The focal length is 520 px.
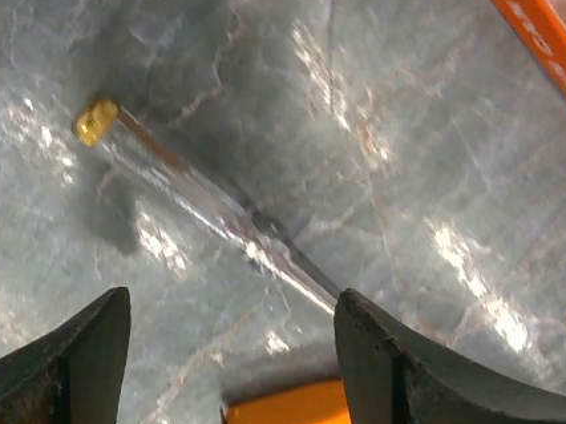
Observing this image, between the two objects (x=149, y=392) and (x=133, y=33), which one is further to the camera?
(x=149, y=392)

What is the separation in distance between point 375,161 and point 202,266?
0.208 ft

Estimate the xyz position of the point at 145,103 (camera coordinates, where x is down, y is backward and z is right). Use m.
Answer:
(-0.029, -0.140, -0.037)

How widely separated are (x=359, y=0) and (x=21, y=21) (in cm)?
8.5

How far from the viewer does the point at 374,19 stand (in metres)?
0.142

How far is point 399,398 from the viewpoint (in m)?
0.095

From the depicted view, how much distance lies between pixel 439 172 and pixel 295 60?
0.059 metres

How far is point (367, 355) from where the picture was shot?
11.7 centimetres

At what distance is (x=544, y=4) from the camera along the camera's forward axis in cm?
12.5

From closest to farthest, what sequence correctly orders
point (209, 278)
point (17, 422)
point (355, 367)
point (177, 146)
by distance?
point (17, 422), point (355, 367), point (177, 146), point (209, 278)

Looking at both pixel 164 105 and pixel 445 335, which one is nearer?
pixel 164 105

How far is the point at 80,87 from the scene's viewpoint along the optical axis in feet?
0.441

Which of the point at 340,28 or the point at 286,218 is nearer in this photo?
the point at 340,28

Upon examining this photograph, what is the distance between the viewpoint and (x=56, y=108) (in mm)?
136

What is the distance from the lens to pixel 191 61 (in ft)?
0.450

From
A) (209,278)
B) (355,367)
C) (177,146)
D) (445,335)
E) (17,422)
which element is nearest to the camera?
(17,422)

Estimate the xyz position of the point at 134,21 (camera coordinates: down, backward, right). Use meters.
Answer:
(-0.048, -0.130, -0.037)

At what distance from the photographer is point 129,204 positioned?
15.2cm

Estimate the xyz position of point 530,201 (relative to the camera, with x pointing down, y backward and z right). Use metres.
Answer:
(-0.003, -0.179, 0.082)

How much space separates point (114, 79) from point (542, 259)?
15.7cm

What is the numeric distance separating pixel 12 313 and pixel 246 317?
0.078m

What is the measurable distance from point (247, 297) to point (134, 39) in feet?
0.294

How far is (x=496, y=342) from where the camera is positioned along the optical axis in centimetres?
20.9
